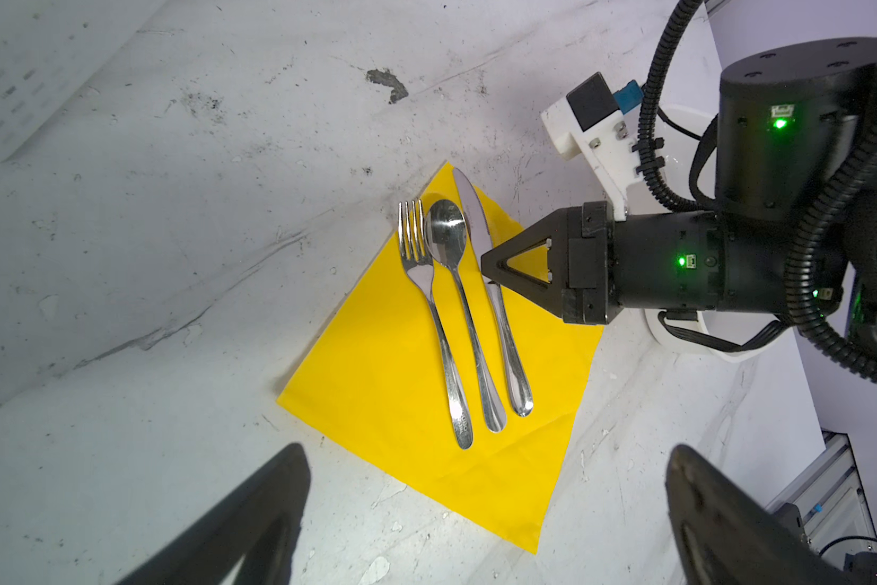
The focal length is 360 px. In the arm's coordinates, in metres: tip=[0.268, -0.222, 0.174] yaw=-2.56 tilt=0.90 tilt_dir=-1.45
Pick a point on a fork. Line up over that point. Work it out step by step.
Fork: at (432, 302)
Going straight down, the gripper lands at: (365, 421)
Error right in the image ≈ 0.038 m
Error up in the image ≈ 0.073 m
Image right, in the arm's axes = (cos(yaw), sin(yaw)) = (cos(-2.56), sin(-2.56)) = (-0.836, -0.549)
Image up, in the arm's axes = (-sin(yaw), cos(yaw)) = (0.549, -0.836)
Move = error right × image right + error up × image up = 0.038 × (-0.836, -0.549) + 0.073 × (0.549, -0.836) = (0.008, -0.082) m
Goal = tip + move = (0.268, -0.222) + (0.008, -0.082) = (0.276, -0.304) m
Length of the move = √(0.008² + (-0.082)²) = 0.082 m
Lined up before the move (within 0.02 m)? 0.082 ≥ 0.02, so no
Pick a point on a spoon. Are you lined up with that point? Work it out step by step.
Spoon: at (465, 302)
Going straight down, the gripper lands at: (365, 421)
Error right in the image ≈ 0.065 m
Error up in the image ≈ 0.076 m
Image right, in the arm's axes = (cos(yaw), sin(yaw)) = (cos(-2.56), sin(-2.56)) = (-0.836, -0.549)
Image up, in the arm's axes = (-sin(yaw), cos(yaw)) = (0.549, -0.836)
Move = error right × image right + error up × image up = 0.065 × (-0.836, -0.549) + 0.076 × (0.549, -0.836) = (-0.013, -0.099) m
Goal = tip + move = (0.268, -0.222) + (-0.013, -0.099) = (0.255, -0.321) m
Length of the move = √((-0.013)² + (-0.099)²) = 0.100 m
Lined up (within 0.02 m)? 0.100 ≥ 0.02, so no
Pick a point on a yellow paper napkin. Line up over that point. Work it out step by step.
Yellow paper napkin: at (378, 378)
Going straight down, the gripper lands at: (365, 421)
Error right in the image ≈ 0.006 m
Error up in the image ≈ 0.024 m
Image right, in the arm's axes = (cos(yaw), sin(yaw)) = (cos(-2.56), sin(-2.56)) = (-0.836, -0.549)
Image up, in the arm's axes = (-sin(yaw), cos(yaw)) = (0.549, -0.836)
Move = error right × image right + error up × image up = 0.006 × (-0.836, -0.549) + 0.024 × (0.549, -0.836) = (0.008, -0.023) m
Goal = tip + move = (0.268, -0.222) + (0.008, -0.023) = (0.276, -0.245) m
Length of the move = √(0.008² + (-0.023)²) = 0.024 m
Lined up before the move (within 0.02 m)? 0.024 ≥ 0.02, so no
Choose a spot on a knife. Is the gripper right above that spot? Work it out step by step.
Knife: at (504, 334)
Going straight down, the gripper lands at: (365, 421)
Error right in the image ≈ 0.101 m
Error up in the image ≈ 0.055 m
Image right, in the arm's axes = (cos(yaw), sin(yaw)) = (cos(-2.56), sin(-2.56)) = (-0.836, -0.549)
Image up, in the arm's axes = (-sin(yaw), cos(yaw)) = (0.549, -0.836)
Move = error right × image right + error up × image up = 0.101 × (-0.836, -0.549) + 0.055 × (0.549, -0.836) = (-0.054, -0.101) m
Goal = tip + move = (0.268, -0.222) + (-0.054, -0.101) = (0.214, -0.323) m
Length of the move = √((-0.054)² + (-0.101)²) = 0.115 m
Lined up (within 0.02 m)? 0.115 ≥ 0.02, so no
